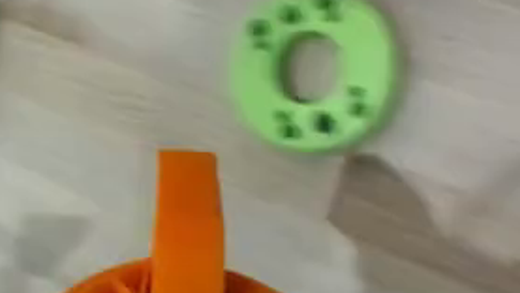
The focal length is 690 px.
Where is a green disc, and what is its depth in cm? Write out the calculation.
Pixel: (327, 124)
Opposite edges: (231, 69), (398, 69)
Apparent size = 398 - 231 = 167 px
Actual size ≈ 8.8 cm
Depth = focal length · actual size / apparent size = 690 · 8.8 / 167 = 36.4 cm
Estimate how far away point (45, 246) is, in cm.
47.0
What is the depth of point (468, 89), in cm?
34.5
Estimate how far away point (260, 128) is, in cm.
37.4
